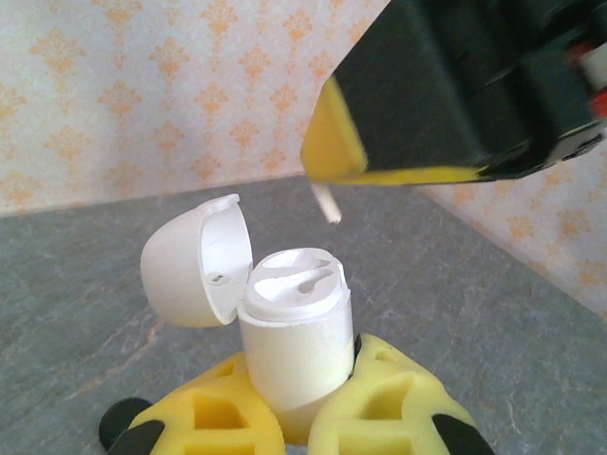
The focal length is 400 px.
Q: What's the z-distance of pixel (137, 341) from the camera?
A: The camera sees pixel (137, 341) at a depth of 431 millimeters.
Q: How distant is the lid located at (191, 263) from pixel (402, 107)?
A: The distance separating pixel (402, 107) and the lid located at (191, 263) is roughly 86 millimeters.
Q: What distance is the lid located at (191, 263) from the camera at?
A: The depth of the lid located at (191, 263) is 63 millimeters.
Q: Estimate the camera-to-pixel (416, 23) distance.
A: Along the camera's viewing axis, pixel (416, 23) is 116 millimeters out.
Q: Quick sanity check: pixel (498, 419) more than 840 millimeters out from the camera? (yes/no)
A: No.
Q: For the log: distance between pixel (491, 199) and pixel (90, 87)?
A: The distance separating pixel (491, 199) and pixel (90, 87) is roughly 759 millimeters.
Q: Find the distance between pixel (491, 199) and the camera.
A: The distance between the lens and pixel (491, 199) is 831 millimeters.
